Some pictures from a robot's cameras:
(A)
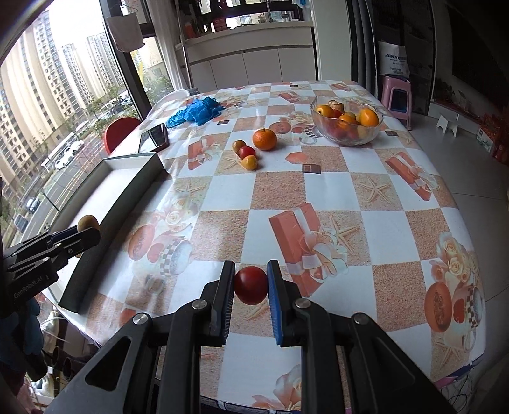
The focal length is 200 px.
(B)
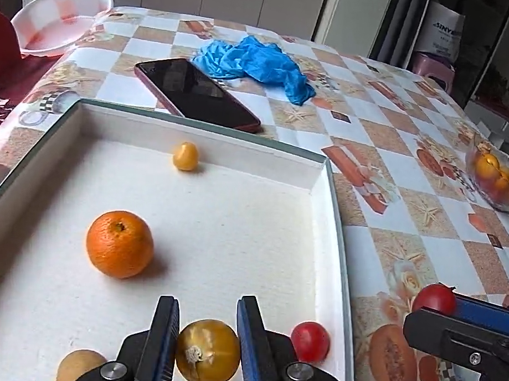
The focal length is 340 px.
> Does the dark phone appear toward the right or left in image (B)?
left
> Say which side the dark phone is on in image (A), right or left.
left
